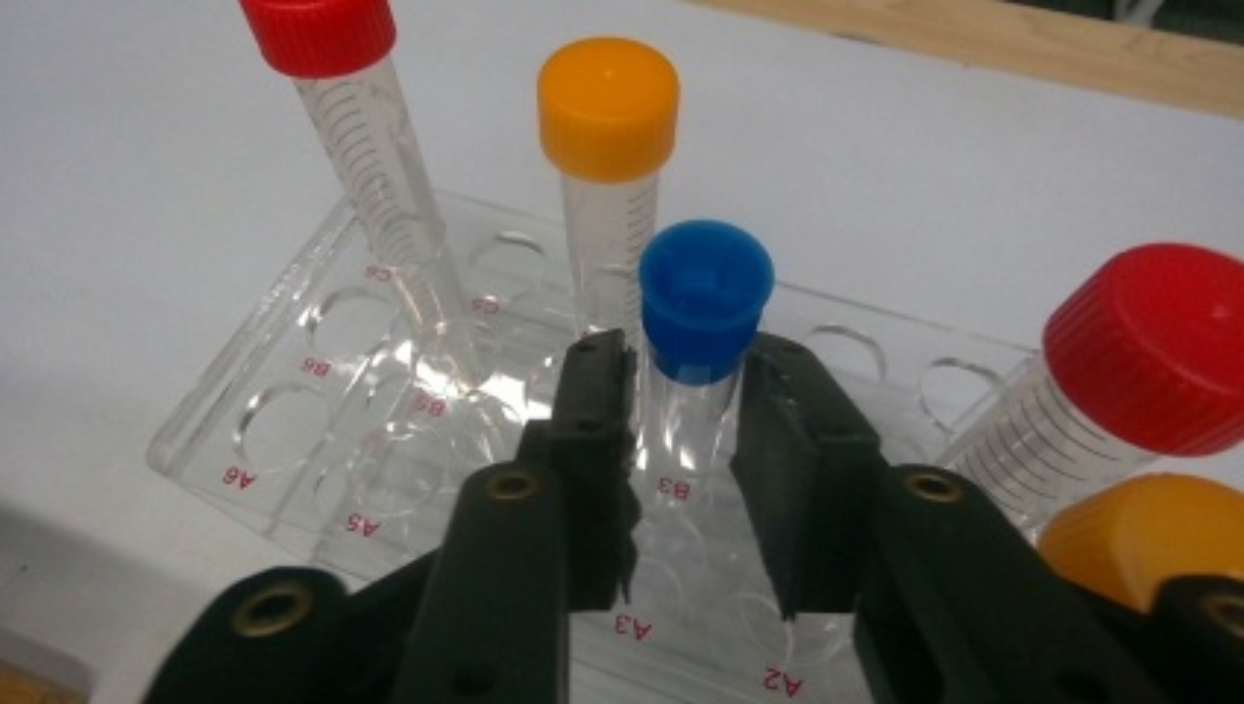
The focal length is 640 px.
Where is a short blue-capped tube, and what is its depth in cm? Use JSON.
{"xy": [705, 265], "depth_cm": 6.8}
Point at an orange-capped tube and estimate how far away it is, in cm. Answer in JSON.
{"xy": [605, 86], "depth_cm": 9.0}
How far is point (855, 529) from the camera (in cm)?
7.5
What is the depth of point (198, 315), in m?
0.215
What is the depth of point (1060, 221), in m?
0.240
